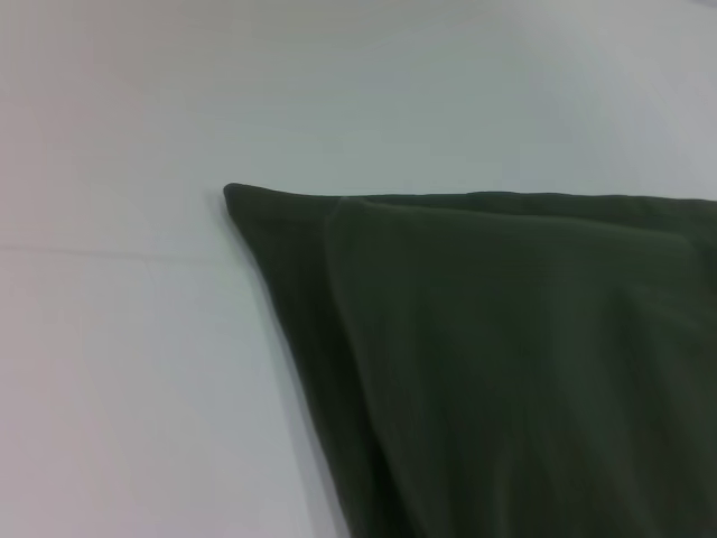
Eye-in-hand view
Looking at this photo, what's the depth of the shirt at pixel <504, 359> in centimetres?
The camera is 28.1cm from the shirt at pixel <504, 359>.
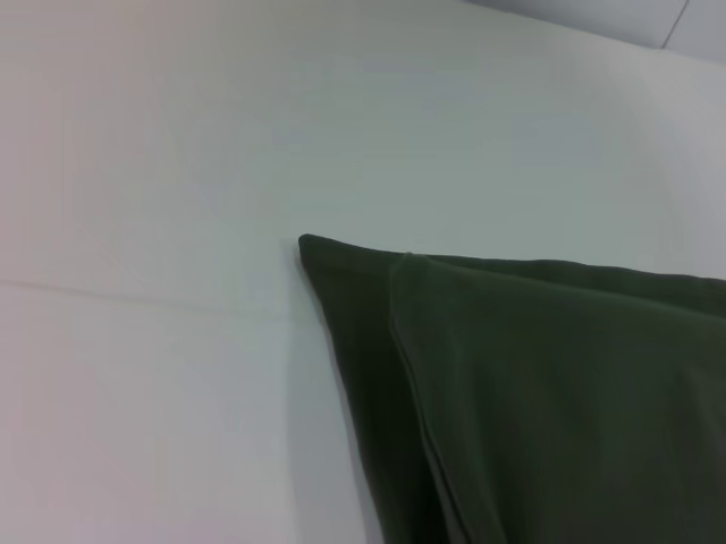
Looking at this photo, what's the depth of point <634, 223> in centimetres?
The camera is 45.7cm from point <634, 223>.
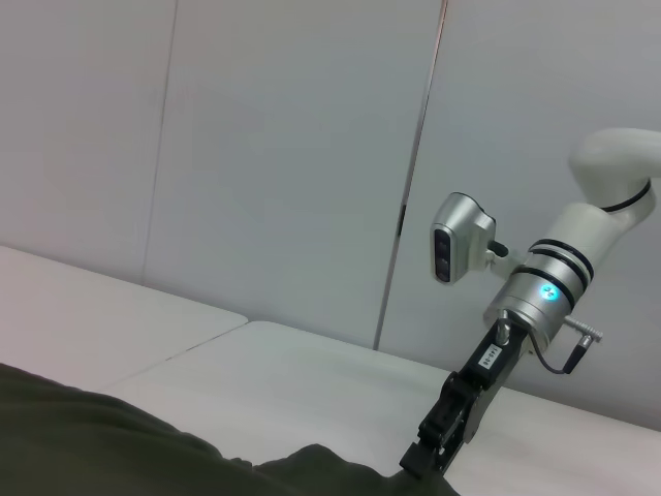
Looking at this photo, what's the depth of the shirt at pixel <104, 445> in centimetres?
The camera is 47.0cm from the shirt at pixel <104, 445>.
